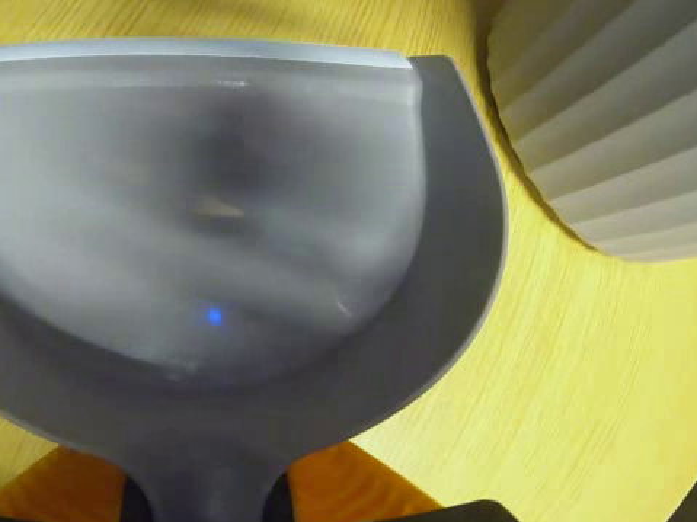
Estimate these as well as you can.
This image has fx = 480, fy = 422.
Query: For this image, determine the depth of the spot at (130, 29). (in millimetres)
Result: About 176 mm
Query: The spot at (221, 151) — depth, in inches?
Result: About 6.1 in
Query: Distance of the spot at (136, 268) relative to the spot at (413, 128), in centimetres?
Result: About 12.0 cm
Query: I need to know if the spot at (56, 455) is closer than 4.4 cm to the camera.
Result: No
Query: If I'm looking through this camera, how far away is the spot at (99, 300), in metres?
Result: About 0.137 m
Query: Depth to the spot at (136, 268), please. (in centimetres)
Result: About 14.4 cm
